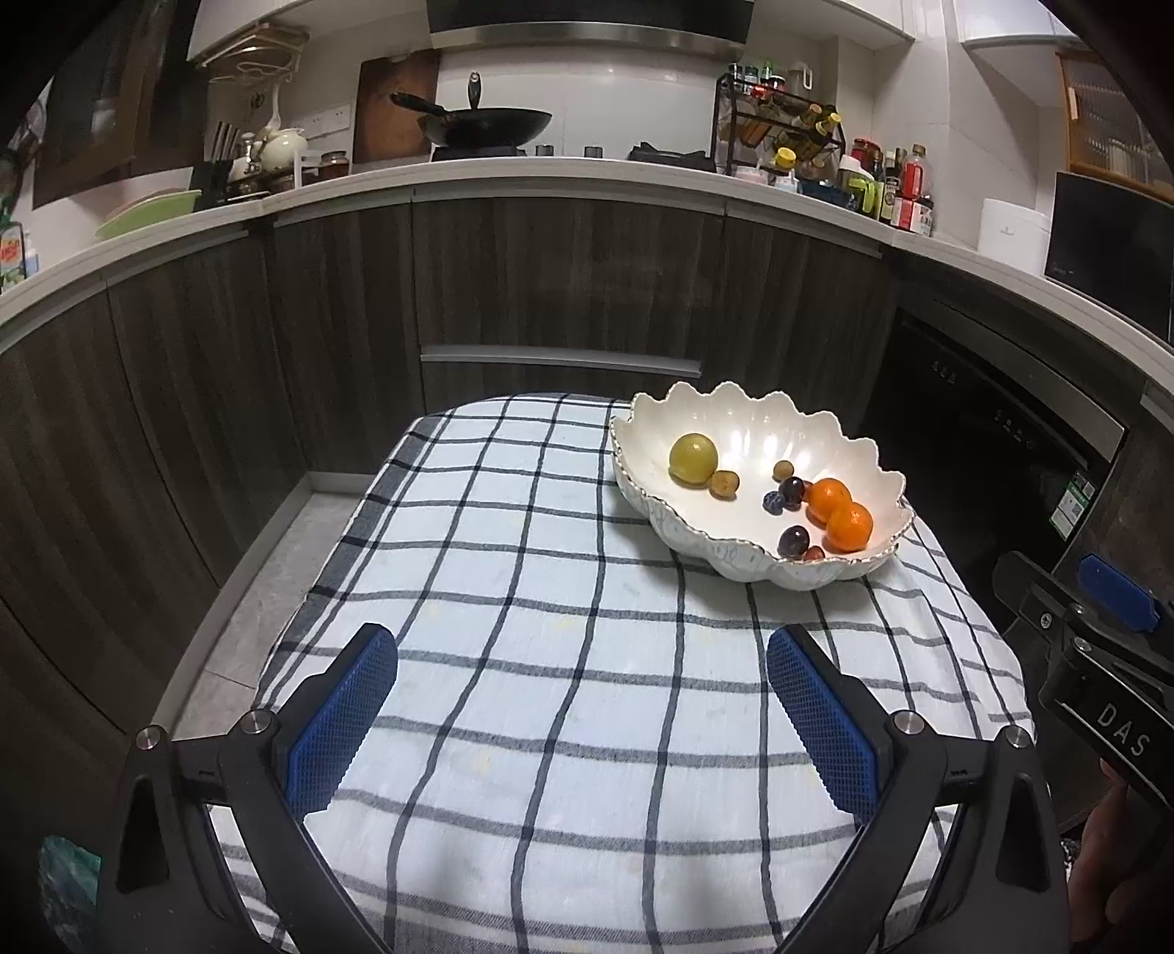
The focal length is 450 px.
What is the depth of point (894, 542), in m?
0.281
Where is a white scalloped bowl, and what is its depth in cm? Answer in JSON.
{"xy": [756, 432], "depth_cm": 47.4}
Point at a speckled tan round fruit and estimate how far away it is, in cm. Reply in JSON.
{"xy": [723, 485], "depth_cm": 40.1}
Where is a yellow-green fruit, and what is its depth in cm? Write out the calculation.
Location: (695, 455)
Endpoints: (673, 444), (713, 474)
Span in the image = sqrt((713 - 673)**2 + (474 - 444)**2) = 50 px
Physical span ~ 4.6 cm
Depth = focal length * physical span / span in the image = 450 * 4.6 / 50 = 41.4 cm
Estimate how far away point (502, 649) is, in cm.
27.8
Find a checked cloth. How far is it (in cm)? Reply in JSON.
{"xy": [580, 766], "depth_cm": 21.7}
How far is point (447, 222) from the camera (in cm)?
70.0
